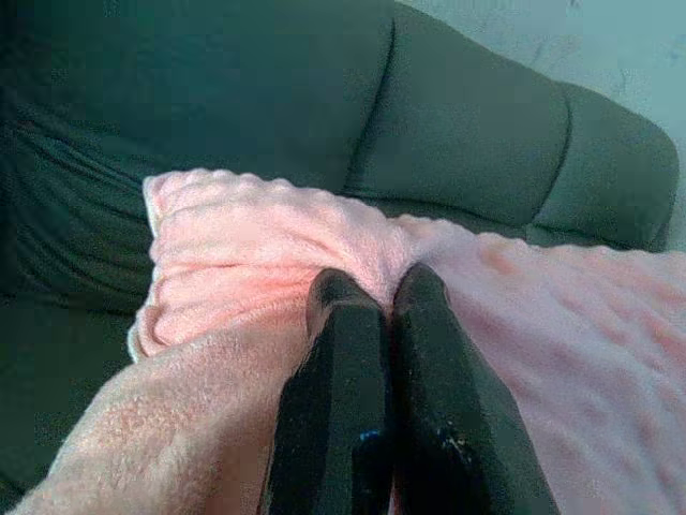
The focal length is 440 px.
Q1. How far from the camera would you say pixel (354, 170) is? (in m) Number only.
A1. 0.803

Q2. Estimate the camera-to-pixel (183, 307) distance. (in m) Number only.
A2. 0.135

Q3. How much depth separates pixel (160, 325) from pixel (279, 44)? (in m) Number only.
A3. 0.461

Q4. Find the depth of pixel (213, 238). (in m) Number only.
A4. 0.139

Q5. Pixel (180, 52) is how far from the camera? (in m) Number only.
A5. 0.543

